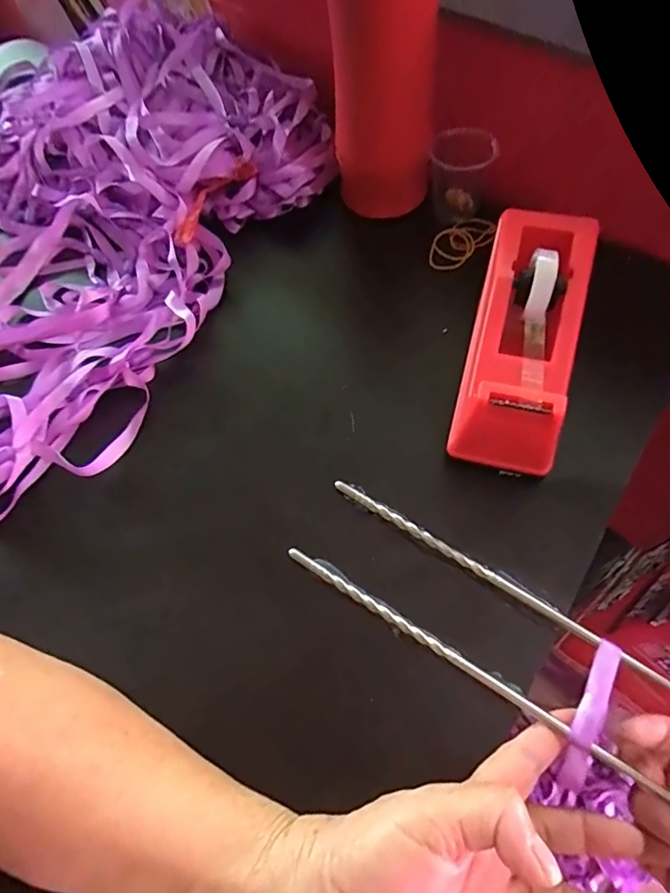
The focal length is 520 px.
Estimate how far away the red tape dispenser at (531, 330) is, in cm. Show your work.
Endpoints: (554, 215), (496, 469)
Actual size ≈ 15.6 cm
Size in pixels = sqrt((554 - 496)^2 + (469 - 215)^2) = 261 px
Depth = focal length * actual size / size in pixels = 520 * 15.6 / 261 = 31.1 cm
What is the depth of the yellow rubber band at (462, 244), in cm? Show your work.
Endpoints: (431, 267), (490, 221)
Actual size ≈ 5.9 cm
Size in pixels = sqrt((490 - 431)^2 + (267 - 221)^2) = 75 px
Depth = focal length * actual size / size in pixels = 520 * 5.9 / 75 = 40.9 cm
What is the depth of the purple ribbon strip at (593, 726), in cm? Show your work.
Endpoints: (614, 645), (566, 789)
Actual size ≈ 7.4 cm
Size in pixels = sqrt((614 - 566)^2 + (789 - 645)^2) = 152 px
Depth = focal length * actual size / size in pixels = 520 * 7.4 / 152 = 25.3 cm
